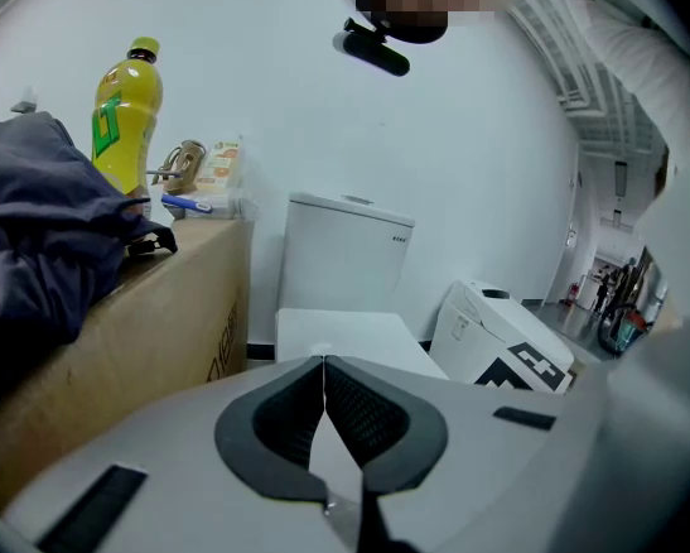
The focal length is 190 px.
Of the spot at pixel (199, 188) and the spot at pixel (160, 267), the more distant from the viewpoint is the spot at pixel (199, 188).
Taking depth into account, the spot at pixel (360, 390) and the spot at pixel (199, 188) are 0.468 m apart.
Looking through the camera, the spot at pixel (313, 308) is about 0.523 m away.
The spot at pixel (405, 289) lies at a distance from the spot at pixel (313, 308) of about 0.533 m.
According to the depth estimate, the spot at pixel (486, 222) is 0.925 m from the camera.
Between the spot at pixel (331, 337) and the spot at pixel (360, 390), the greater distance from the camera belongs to the spot at pixel (331, 337).
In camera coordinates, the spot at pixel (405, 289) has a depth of 0.900 m.
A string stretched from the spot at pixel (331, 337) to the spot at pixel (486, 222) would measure 1.054 m.
